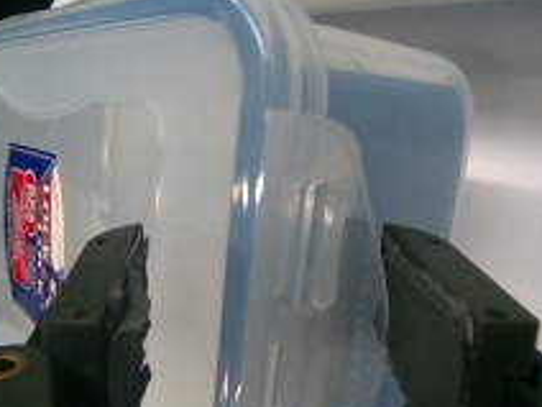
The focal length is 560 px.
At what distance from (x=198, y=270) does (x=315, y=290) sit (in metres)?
0.02

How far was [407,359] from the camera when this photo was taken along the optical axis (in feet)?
0.29

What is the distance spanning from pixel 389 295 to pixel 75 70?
10.6 centimetres

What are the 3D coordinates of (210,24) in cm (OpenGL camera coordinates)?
(-0.9, 2.8, -8.7)

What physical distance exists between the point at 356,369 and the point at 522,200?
3.42 inches

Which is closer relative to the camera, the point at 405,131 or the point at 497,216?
the point at 405,131

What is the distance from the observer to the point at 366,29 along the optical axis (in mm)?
223

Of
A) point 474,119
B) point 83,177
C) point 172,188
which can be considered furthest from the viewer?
point 474,119

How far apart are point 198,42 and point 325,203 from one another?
0.110ft

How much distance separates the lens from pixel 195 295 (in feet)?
0.30

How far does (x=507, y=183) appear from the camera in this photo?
16.3 cm

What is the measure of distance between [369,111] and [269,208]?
31 mm

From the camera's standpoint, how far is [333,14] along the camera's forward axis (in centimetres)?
23.8

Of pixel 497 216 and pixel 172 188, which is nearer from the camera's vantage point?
pixel 172 188

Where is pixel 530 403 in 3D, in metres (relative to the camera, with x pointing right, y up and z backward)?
(0.031, -0.024, -0.068)

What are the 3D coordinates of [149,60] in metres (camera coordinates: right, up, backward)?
(-0.023, 0.027, -0.104)

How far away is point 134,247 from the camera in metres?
0.09

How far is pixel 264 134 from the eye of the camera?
0.08 metres

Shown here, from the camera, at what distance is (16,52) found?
0.19m

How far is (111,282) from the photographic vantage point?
0.07 meters

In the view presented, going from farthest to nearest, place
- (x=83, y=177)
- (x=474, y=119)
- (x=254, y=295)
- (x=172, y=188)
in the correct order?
1. (x=474, y=119)
2. (x=83, y=177)
3. (x=172, y=188)
4. (x=254, y=295)

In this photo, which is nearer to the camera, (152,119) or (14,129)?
(152,119)

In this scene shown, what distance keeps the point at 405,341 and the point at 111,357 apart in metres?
0.05
